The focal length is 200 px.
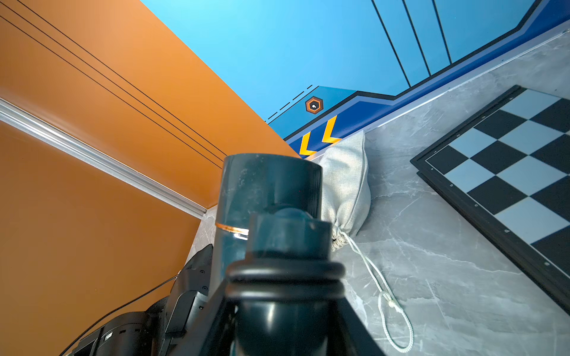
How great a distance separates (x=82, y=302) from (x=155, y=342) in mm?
623

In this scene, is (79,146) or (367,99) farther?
(79,146)

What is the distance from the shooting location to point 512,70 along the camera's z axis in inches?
12.89

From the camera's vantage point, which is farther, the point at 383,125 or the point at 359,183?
the point at 383,125

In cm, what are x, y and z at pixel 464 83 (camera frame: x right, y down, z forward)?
(35.0, -15.9, 37.6)

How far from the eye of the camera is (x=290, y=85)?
0.473 meters

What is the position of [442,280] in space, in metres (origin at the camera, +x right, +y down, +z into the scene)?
(0.212, 0.129, 0.258)

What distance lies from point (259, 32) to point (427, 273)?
47.7 centimetres

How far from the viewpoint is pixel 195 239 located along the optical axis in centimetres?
87.4

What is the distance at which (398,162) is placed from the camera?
386mm

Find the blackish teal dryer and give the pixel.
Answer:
(267, 190)

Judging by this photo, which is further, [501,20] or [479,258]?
[501,20]

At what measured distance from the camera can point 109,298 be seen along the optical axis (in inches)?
26.37

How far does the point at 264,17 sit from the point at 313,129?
0.886 ft

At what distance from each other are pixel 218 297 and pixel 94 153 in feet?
3.133

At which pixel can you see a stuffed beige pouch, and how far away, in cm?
[345,184], 36.3 cm

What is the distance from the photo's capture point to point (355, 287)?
0.327 m

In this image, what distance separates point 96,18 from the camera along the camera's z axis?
0.418 metres

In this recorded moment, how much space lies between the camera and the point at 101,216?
72.2cm
